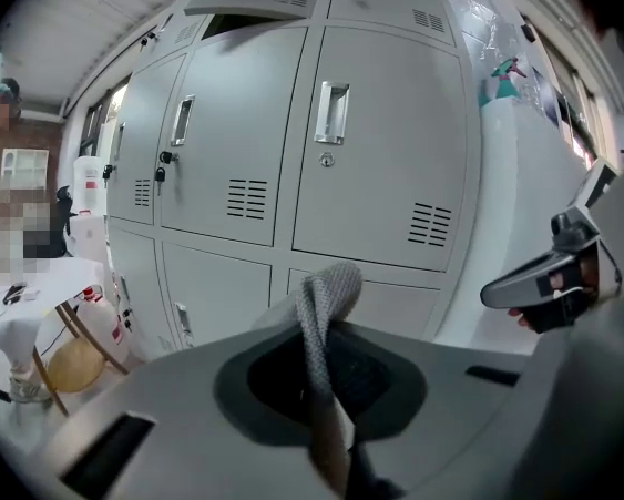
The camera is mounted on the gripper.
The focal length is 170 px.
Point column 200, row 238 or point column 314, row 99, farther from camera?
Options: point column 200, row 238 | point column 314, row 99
point column 200, row 238

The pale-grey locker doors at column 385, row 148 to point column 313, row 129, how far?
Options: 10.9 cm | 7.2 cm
10.9 cm

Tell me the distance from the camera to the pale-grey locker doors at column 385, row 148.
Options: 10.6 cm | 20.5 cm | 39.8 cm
20.5 cm

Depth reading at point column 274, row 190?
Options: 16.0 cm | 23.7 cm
23.7 cm

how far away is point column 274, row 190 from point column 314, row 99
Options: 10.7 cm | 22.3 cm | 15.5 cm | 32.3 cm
15.5 cm

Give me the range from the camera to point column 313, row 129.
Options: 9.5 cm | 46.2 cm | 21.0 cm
21.0 cm

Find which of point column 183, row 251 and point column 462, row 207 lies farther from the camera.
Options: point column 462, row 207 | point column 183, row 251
point column 183, row 251

